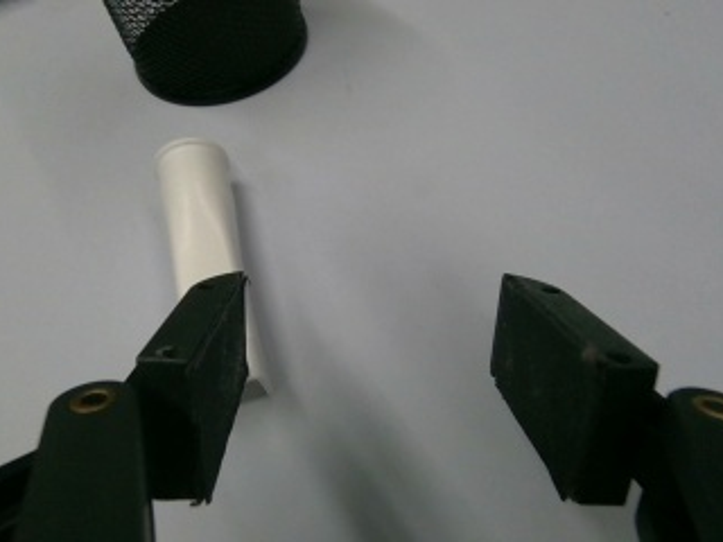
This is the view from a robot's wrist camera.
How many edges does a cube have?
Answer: A cube has 12 edges.
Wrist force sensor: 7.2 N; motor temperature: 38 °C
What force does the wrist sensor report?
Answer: 7.2 N
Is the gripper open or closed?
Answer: It is open.
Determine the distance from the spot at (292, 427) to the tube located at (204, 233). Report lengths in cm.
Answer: 6.4 cm
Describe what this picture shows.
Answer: A robot gripper's two black fingers are above a pale grey surface, with a white cylindrical object near the left finger and part of a black mesh container at the top.
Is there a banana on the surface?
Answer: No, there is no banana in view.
